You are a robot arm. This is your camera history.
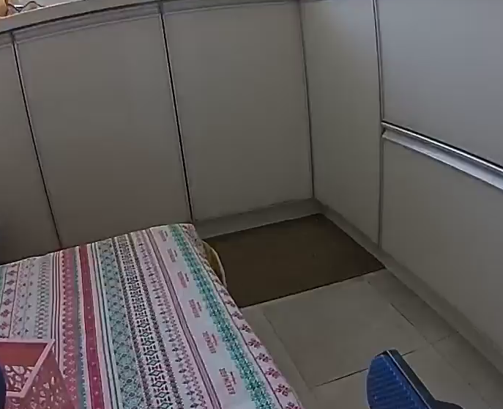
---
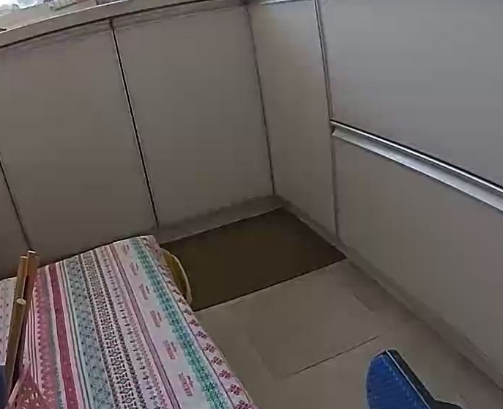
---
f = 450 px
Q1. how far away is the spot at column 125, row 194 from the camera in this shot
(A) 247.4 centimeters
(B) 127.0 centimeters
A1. B

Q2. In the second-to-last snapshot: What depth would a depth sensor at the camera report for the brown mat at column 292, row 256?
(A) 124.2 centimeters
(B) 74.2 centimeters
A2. A

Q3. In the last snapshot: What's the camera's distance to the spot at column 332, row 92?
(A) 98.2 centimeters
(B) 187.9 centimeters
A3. A

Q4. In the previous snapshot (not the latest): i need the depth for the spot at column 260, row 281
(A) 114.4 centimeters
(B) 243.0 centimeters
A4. A

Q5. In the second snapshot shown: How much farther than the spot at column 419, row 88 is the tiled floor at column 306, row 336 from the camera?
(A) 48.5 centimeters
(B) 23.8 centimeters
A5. B

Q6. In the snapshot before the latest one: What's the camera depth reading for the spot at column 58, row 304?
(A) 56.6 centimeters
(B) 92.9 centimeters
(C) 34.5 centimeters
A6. A

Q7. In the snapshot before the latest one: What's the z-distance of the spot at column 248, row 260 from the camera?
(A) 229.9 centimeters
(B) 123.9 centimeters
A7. B

